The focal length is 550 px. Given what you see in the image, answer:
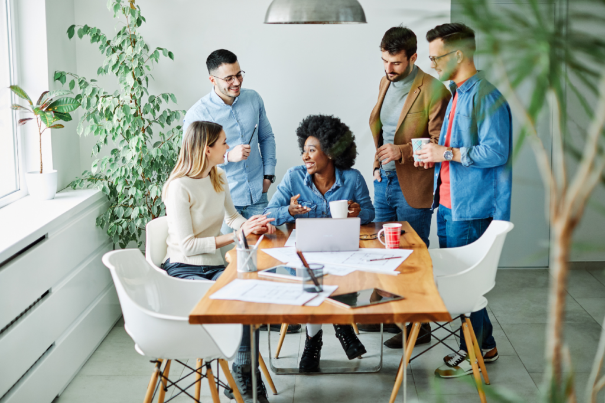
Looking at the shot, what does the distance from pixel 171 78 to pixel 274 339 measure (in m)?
2.06

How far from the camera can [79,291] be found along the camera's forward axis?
10.3ft

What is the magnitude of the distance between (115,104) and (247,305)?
2061 millimetres

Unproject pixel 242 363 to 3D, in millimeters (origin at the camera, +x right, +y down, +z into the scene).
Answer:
(-280, 758, 2568)

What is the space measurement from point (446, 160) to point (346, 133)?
557mm

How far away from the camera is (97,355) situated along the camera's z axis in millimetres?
3266

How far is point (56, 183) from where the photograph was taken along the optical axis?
3.36 m

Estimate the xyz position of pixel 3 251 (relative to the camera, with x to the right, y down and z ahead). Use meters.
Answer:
(-1.24, 0.21, 2.28)

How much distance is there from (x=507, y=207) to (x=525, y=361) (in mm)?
916

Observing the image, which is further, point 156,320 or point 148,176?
point 148,176

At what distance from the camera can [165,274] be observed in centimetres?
246

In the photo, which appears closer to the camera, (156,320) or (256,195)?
(156,320)

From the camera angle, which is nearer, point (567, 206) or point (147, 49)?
point (567, 206)

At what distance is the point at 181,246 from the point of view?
8.80 ft

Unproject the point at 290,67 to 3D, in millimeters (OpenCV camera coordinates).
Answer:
(-87, -1015, 4168)

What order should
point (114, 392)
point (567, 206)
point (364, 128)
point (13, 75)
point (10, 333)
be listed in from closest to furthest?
point (567, 206) → point (10, 333) → point (114, 392) → point (13, 75) → point (364, 128)

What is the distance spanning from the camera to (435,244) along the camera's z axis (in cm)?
444

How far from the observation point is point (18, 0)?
334cm

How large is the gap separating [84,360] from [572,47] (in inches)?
125

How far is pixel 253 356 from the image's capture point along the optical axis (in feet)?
6.57

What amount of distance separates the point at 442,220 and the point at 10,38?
9.05ft

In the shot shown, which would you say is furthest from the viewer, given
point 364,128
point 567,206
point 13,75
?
point 364,128

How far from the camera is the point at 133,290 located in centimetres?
227
